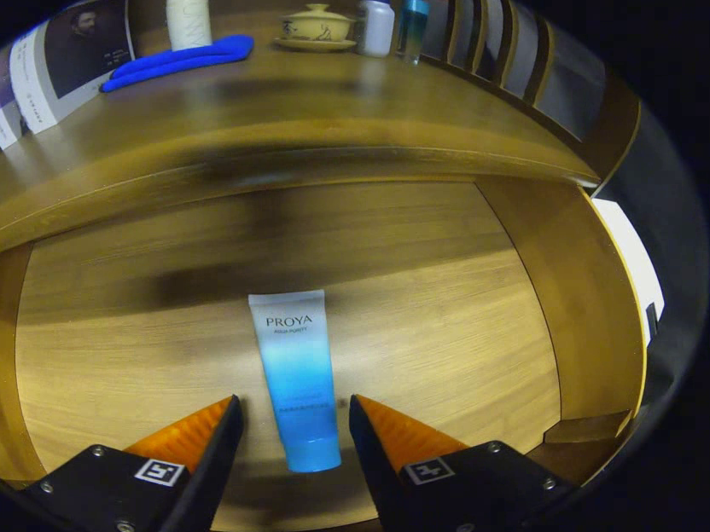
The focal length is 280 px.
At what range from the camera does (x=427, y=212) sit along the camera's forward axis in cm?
25.2

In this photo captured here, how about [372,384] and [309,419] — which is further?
[372,384]

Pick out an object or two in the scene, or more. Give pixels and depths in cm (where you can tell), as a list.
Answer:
- countertop (287,128): 9.8 cm
- white pump bottle (189,12)
- blue cloth (179,60)
- white-to-blue cosmetic tube (297,375): 14.1 cm
- printed poster (69,59)
- teal bottle (412,26)

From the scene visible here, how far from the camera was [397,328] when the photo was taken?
18.6 centimetres

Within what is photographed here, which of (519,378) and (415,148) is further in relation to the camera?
(519,378)

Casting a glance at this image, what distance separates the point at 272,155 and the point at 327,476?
0.648 feet

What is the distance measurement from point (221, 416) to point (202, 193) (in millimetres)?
119

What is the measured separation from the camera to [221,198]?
21.2cm

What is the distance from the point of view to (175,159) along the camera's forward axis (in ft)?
0.259

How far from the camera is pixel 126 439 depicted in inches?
3.93

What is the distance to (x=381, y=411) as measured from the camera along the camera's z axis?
0.401 ft

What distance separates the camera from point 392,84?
156mm

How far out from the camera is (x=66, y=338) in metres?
0.118

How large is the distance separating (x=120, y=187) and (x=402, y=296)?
0.604ft

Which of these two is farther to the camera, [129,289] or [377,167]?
[129,289]

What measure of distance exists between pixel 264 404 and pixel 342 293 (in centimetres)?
9.9

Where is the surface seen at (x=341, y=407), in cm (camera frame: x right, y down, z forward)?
(-0.4, 10.0, 15.2)

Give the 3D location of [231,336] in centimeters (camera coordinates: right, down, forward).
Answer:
(-7.7, 5.1, 15.9)
